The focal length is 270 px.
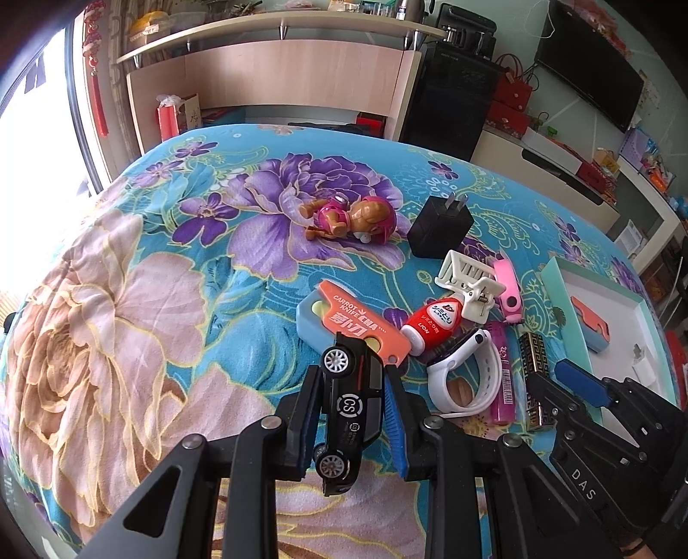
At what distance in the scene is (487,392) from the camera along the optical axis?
149mm

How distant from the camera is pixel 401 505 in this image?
11.3cm

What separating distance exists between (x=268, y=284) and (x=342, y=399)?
113mm

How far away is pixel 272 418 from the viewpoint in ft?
0.26

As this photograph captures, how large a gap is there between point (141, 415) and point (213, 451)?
0.10 metres

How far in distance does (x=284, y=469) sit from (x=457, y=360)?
0.366 ft

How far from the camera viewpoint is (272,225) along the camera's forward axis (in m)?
0.22

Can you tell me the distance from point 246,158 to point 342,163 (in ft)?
0.42

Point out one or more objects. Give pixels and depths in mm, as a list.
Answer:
- black toy car (351,408): 100 mm

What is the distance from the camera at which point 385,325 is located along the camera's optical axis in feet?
0.51

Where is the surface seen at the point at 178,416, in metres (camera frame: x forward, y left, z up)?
(0.122, 0.101, -0.067)

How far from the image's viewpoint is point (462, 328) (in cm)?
18.8

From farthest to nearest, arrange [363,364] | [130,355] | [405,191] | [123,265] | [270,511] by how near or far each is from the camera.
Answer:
[405,191] > [123,265] > [130,355] > [363,364] > [270,511]

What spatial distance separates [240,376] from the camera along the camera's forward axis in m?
0.14

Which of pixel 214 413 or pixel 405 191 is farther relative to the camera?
pixel 405 191

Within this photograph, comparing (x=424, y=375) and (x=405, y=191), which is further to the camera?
(x=405, y=191)

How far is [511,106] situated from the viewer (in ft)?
3.06

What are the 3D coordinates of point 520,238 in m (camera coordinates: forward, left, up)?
(0.277, -0.216, 0.082)
